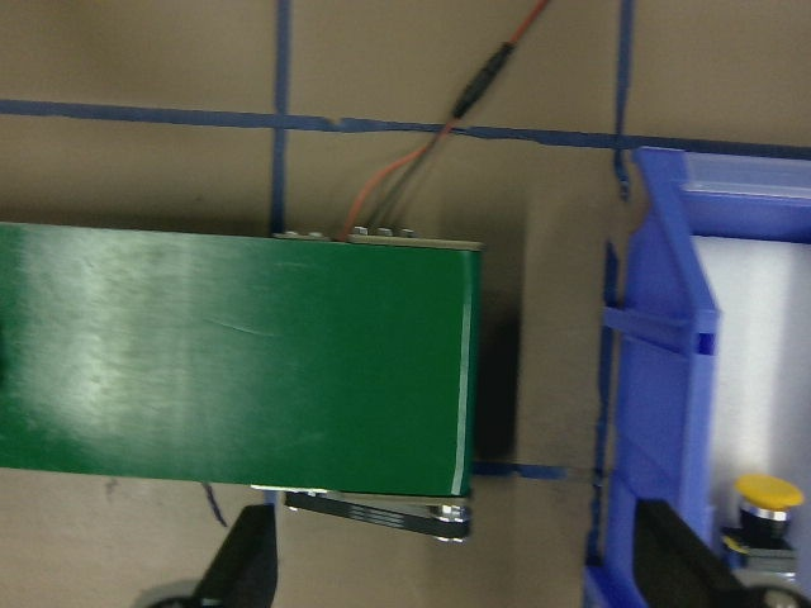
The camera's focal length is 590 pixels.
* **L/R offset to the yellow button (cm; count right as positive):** +21.9
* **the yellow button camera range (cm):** 37.4
